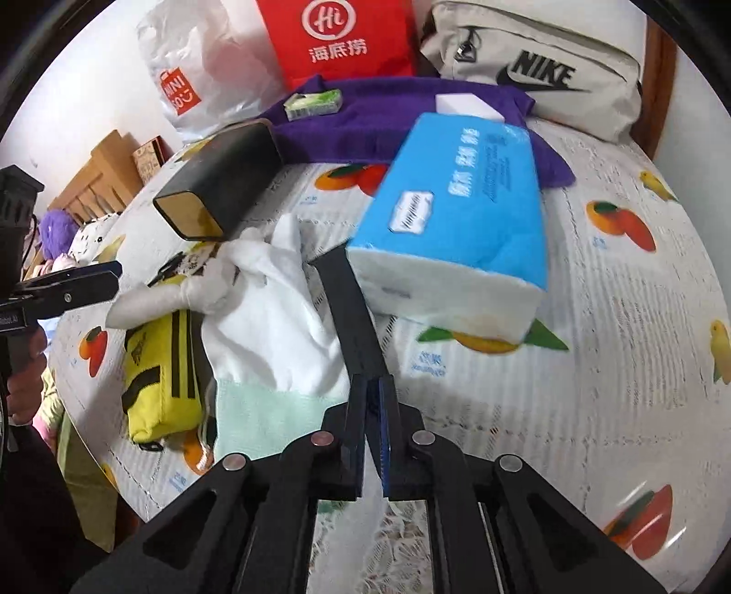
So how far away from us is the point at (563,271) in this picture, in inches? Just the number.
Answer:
6.2
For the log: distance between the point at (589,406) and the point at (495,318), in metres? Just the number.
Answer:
0.078
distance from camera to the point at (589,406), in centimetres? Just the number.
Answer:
11.3
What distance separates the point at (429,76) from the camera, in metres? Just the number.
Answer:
0.348
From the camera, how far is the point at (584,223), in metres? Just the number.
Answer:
0.174
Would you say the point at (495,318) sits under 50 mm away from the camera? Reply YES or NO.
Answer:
NO.
